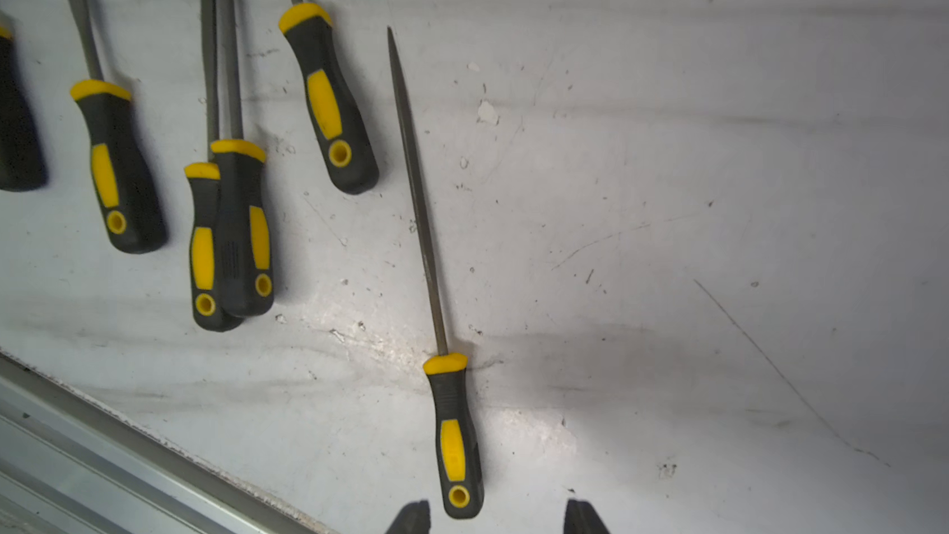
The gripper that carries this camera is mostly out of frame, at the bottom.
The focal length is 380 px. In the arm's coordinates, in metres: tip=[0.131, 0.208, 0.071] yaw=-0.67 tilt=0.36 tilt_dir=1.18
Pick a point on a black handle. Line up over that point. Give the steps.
Black handle: pixel (304, 22)
Where the gripper would land: (517, 420)
Gap right in the picture ≈ -0.076 m
Gap up in the picture ≈ 0.138 m
Picture right, in the arm's axes = (cos(yaw), sin(yaw)) = (cos(-0.67), sin(-0.67)) = (0.784, -0.621)
Picture up, in the arm's axes = (-sin(yaw), cos(yaw)) = (0.621, 0.784)
Move = gap right * picture right + gap up * picture up = -0.076 * (0.784, -0.621) + 0.138 * (0.621, 0.784) = (0.026, 0.155) m
New position = tip + move = (0.131, 0.208) + (0.026, 0.155) = (0.157, 0.363) m
Length of the move = sqrt(0.026^2 + 0.155^2) = 0.157 m
Already lined up (within 0.02 m)? 0.157 >= 0.02, so no
